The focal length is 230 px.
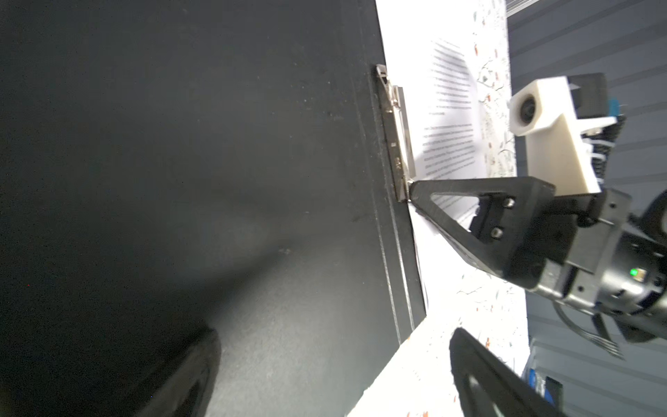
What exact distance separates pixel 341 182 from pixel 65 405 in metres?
0.134

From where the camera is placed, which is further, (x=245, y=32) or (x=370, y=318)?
(x=370, y=318)

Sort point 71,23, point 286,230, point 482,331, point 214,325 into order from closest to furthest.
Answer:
1. point 71,23
2. point 214,325
3. point 286,230
4. point 482,331

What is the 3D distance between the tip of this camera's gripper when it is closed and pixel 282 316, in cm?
3.4

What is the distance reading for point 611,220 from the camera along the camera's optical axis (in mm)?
132

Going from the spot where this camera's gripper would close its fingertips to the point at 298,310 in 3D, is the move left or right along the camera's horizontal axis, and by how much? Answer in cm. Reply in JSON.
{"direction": "left", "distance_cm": 1.8}

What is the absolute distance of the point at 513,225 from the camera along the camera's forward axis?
0.163 meters

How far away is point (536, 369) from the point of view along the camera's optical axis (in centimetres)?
55.9

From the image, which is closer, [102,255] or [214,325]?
[102,255]

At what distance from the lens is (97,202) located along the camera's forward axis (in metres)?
0.074

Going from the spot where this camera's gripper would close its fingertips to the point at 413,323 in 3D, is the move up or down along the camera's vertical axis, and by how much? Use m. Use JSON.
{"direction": "down", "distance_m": 0.042}

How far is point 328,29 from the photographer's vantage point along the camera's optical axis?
14.2cm

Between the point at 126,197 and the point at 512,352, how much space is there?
57.8cm

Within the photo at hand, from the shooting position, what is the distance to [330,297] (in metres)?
0.139

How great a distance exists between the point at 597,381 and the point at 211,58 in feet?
2.684

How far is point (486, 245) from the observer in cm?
16.8

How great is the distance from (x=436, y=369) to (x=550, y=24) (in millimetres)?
678

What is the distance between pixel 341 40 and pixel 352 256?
13.0 centimetres

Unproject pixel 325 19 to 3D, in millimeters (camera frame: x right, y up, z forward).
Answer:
(-5, 106, 141)

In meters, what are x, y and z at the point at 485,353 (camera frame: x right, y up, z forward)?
(0.051, -0.045, 0.078)

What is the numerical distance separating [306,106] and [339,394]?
0.160 meters

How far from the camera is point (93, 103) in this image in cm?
7.3

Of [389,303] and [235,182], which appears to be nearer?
[235,182]

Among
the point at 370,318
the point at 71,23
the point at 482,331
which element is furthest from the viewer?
the point at 482,331

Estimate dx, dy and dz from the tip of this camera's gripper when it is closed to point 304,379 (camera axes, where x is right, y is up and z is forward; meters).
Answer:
(-0.015, -0.035, 0.031)

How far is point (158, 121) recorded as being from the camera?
84 millimetres

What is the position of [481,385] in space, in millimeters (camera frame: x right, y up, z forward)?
(48, -53, 75)
